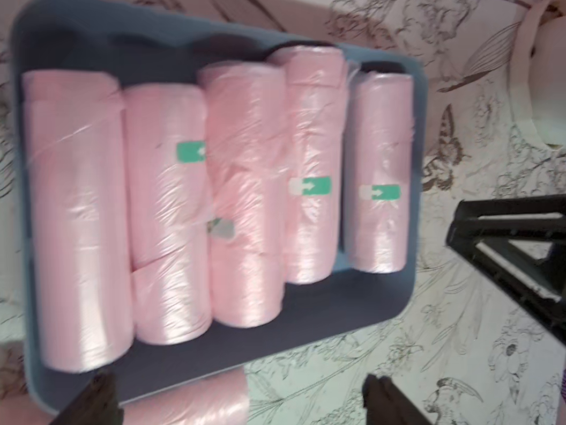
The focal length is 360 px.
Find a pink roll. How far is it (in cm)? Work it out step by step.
Pixel: (74, 101)
Endpoints: (71, 70), (86, 371)
Size in the image = √((86 − 71)² + (371 − 70)²) = 301 px
Physical size ≈ 12.6 cm
Distance from the camera = focal length × physical size / size in the image = 360 × 12.6 / 301 = 15.1 cm
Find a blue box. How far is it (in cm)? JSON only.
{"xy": [70, 31], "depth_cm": 18.0}
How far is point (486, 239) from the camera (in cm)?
23.3
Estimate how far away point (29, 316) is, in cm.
16.1
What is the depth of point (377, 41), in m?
0.296
